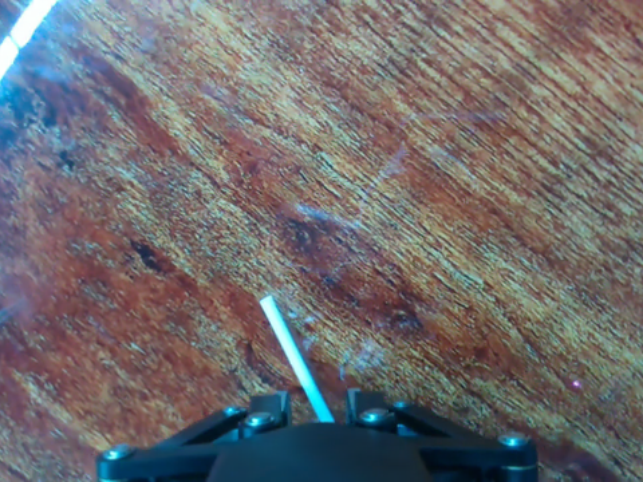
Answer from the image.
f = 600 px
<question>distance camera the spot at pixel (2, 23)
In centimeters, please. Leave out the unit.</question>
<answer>26.4</answer>
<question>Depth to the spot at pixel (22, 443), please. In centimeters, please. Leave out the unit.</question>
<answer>30.0</answer>
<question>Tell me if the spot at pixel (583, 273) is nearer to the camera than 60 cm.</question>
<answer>yes</answer>
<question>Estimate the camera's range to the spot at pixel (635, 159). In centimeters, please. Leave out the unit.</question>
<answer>23.7</answer>
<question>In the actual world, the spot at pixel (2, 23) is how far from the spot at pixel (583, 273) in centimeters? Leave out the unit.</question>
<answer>26.9</answer>
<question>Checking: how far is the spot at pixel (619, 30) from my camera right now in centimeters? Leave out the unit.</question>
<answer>22.9</answer>
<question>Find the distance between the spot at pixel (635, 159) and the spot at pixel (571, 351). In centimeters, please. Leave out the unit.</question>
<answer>8.2</answer>
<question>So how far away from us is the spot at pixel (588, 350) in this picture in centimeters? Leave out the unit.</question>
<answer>25.2</answer>
